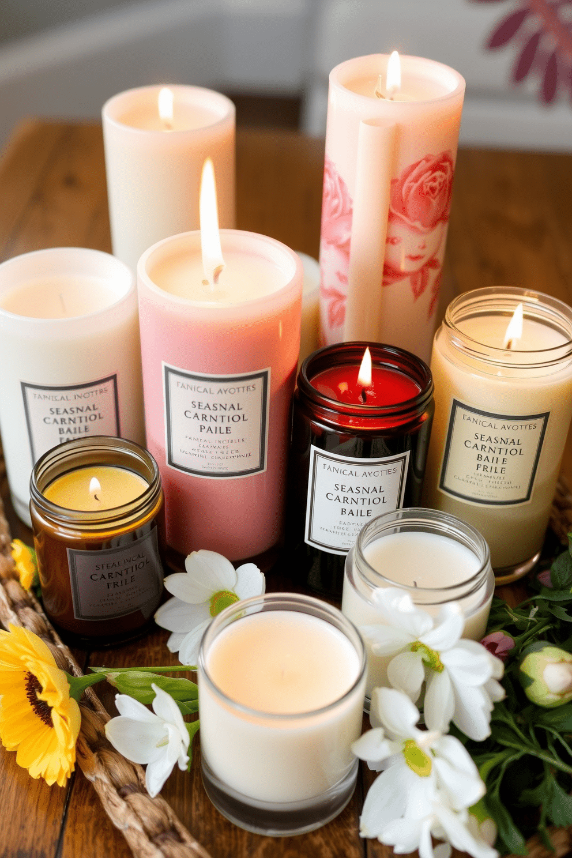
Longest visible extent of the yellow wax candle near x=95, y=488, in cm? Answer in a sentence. The longest side of the yellow wax candle near x=95, y=488 is approximately 5.0 cm.
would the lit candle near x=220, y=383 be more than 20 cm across Nope.
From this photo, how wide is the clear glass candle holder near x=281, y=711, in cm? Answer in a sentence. For the clear glass candle holder near x=281, y=711, the width is 6.6 cm.
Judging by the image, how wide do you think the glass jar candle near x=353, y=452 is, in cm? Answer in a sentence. The true width of the glass jar candle near x=353, y=452 is 6.4 cm.
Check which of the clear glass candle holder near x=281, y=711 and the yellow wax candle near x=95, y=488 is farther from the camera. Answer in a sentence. In terms of distance to the camera, between the clear glass candle holder near x=281, y=711 and the yellow wax candle near x=95, y=488 the larger belongs to the yellow wax candle.
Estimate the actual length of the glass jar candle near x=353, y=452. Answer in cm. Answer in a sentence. The overall length of the glass jar candle near x=353, y=452 works out to 11.8 cm.
